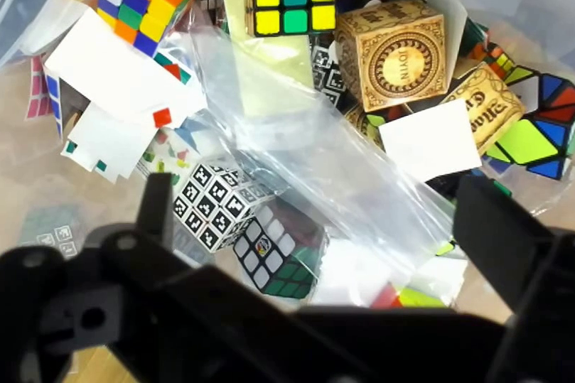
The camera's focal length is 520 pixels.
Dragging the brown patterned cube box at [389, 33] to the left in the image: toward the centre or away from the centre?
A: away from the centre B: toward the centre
B
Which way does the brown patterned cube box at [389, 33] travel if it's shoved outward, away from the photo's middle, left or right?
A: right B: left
A
